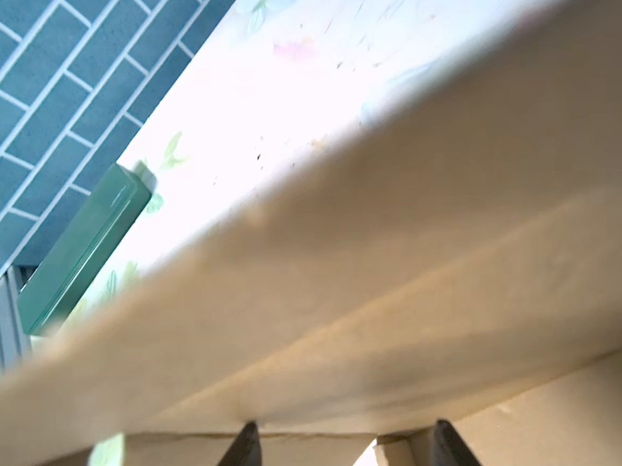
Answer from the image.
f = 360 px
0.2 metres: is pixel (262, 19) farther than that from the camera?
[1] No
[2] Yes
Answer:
2
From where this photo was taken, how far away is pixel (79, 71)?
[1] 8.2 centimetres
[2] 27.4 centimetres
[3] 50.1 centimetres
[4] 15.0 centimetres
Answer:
3
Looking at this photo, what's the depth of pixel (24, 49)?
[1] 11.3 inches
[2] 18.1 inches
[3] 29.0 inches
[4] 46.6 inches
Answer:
2
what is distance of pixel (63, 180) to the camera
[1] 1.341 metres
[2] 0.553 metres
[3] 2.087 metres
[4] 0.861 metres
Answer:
2
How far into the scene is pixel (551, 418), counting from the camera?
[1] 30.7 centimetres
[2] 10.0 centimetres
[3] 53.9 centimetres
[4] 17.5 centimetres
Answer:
4
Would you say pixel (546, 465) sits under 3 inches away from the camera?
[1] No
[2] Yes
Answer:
1
